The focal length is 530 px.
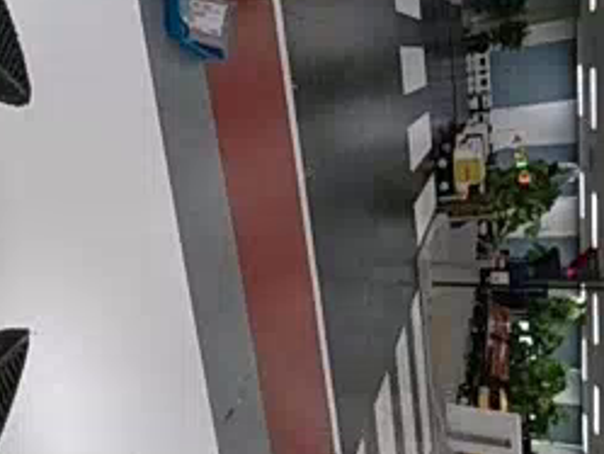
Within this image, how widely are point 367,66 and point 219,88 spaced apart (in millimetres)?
2874

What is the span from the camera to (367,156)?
467.9cm

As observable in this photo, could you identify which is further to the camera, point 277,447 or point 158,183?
point 277,447

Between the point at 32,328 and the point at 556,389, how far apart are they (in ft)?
37.499

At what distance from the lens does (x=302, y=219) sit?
3092 mm

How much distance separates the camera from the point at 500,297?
1374.4 centimetres

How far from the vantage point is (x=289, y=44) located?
3.016m

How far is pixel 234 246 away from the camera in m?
2.295

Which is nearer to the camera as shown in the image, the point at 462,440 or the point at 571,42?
the point at 462,440

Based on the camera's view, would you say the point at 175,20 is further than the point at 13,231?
Yes

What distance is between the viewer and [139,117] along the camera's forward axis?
0.425 m

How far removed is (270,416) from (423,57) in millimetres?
6679

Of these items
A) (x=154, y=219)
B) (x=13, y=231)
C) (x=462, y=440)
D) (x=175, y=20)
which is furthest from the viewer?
(x=462, y=440)

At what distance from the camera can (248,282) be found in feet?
7.920

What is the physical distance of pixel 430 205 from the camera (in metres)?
8.155

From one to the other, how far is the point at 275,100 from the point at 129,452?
8.287 feet

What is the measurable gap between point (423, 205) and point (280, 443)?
5305 mm

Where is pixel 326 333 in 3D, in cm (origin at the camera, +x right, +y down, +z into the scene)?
(14.1, 68.0, 342.4)

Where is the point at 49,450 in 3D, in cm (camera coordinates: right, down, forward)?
(-17.0, 15.1, 33.5)

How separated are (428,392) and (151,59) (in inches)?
241.56

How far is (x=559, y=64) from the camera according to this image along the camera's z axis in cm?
1411.6

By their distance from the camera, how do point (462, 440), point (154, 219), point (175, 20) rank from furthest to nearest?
point (462, 440)
point (175, 20)
point (154, 219)

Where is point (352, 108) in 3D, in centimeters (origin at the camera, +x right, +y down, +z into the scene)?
(39.0, -95.2, 427.7)
